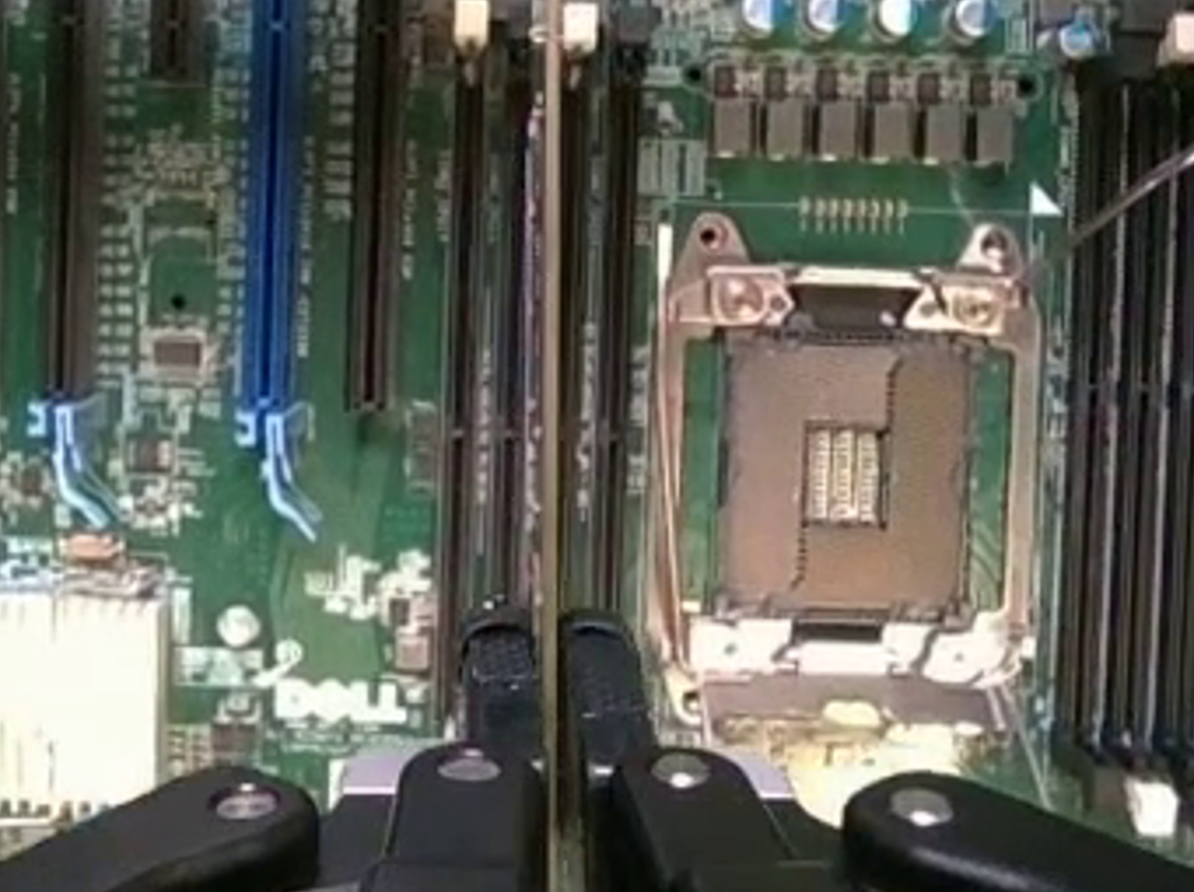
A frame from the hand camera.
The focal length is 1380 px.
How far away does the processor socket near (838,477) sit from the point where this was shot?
About 10.9 in.

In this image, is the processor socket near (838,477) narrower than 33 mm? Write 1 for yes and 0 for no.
0

